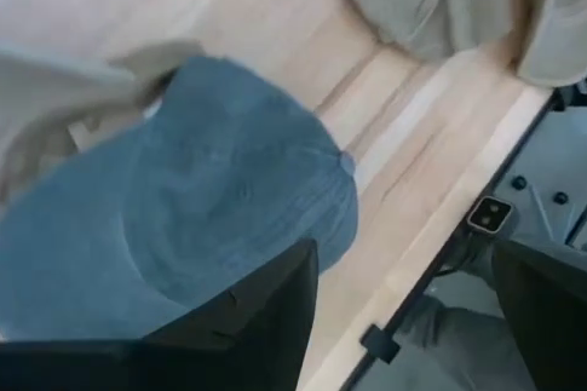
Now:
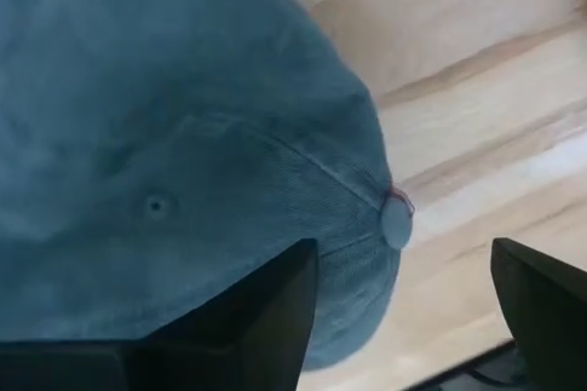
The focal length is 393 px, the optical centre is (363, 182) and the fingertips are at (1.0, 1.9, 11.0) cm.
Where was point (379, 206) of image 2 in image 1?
[337, 158]
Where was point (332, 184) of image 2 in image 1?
[314, 156]
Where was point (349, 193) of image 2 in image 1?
[323, 157]
